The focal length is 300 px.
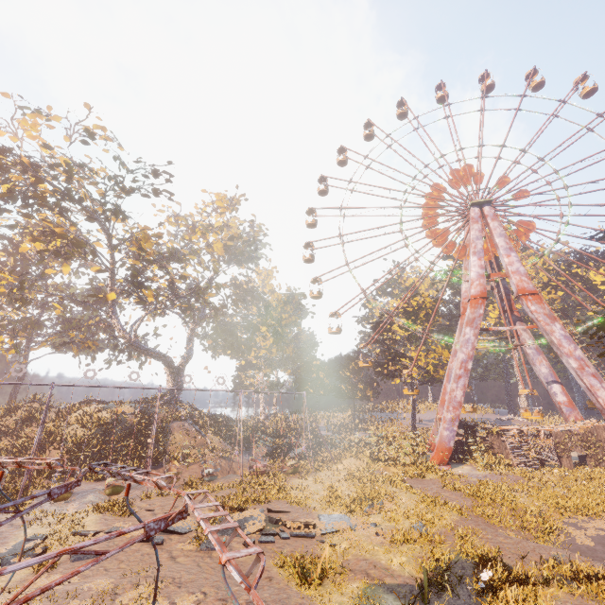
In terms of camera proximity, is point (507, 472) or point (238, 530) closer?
point (238, 530)

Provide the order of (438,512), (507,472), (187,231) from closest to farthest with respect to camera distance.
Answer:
(438,512)
(507,472)
(187,231)

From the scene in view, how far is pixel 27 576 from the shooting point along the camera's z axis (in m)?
9.50

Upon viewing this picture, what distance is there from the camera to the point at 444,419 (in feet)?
89.5

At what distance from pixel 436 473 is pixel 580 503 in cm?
793

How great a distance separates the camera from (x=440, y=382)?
4631cm

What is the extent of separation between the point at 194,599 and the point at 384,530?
802 centimetres

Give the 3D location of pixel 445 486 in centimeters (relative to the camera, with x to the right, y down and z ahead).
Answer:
(912, 1171, 1927)

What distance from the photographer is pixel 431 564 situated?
9.70 m

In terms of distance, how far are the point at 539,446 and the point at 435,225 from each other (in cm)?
2448

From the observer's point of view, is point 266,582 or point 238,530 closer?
point 238,530

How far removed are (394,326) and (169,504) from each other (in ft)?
117

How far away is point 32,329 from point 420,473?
2003 inches

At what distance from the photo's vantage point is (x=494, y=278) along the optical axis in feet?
111

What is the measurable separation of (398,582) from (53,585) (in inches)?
394

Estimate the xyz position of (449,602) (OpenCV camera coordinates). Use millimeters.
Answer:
(3982, 8131, 8195)

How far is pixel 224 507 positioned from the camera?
14547 mm

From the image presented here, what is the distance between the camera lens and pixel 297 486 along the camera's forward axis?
795 inches

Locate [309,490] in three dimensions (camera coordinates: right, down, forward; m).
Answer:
(0.45, 11.91, 19.20)

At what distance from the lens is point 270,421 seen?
57.4m

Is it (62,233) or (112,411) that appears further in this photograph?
(112,411)

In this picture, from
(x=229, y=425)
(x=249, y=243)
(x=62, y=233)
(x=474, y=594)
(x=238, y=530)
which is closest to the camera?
(x=238, y=530)

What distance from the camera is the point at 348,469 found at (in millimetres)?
24969
